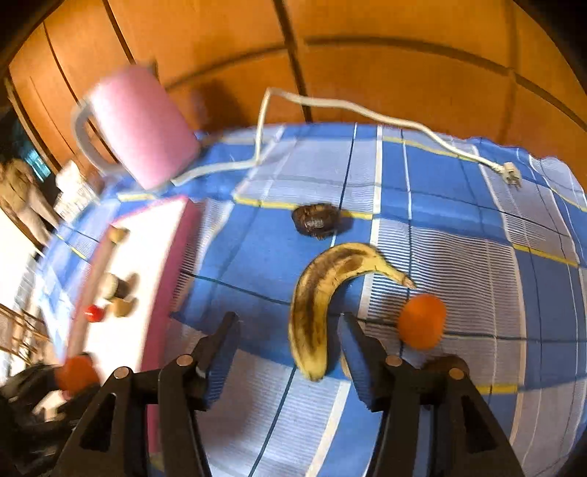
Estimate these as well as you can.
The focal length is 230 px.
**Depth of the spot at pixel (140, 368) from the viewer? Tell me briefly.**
The camera is separated from the spot at pixel (140, 368) by 0.145m.

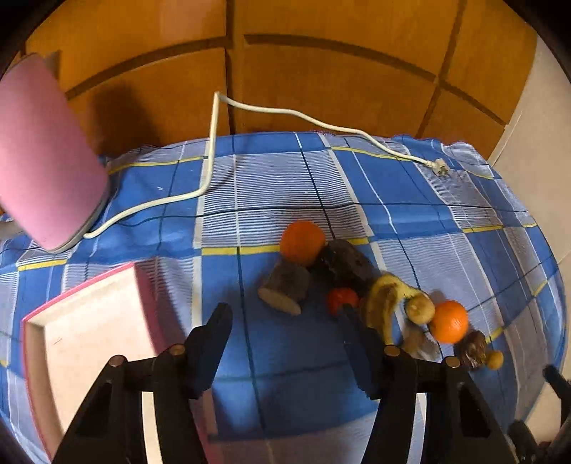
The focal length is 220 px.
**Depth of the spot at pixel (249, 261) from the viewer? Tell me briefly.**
The camera is separated from the spot at pixel (249, 261) by 0.191m.

